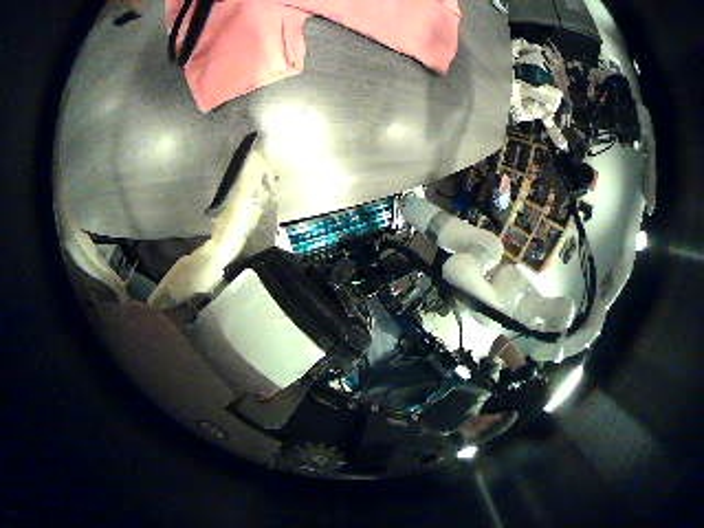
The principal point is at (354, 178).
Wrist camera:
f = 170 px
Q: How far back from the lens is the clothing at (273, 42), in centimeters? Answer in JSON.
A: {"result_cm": 16.2}
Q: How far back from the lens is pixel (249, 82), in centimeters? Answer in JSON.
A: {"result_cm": 17.4}
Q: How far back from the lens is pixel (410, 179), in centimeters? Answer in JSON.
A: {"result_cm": 37.8}
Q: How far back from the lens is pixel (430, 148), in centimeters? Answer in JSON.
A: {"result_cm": 37.4}
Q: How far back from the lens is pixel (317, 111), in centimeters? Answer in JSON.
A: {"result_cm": 23.4}
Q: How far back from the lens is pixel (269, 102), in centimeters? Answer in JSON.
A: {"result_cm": 19.8}
